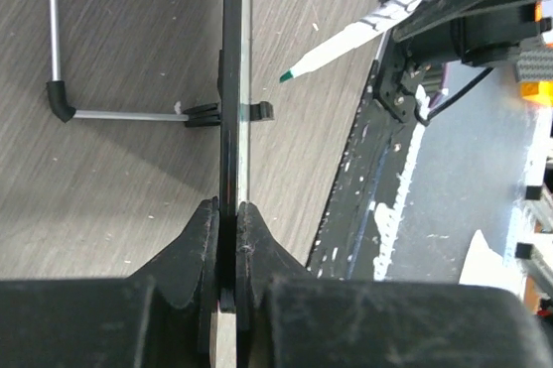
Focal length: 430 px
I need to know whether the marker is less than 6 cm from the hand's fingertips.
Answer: no
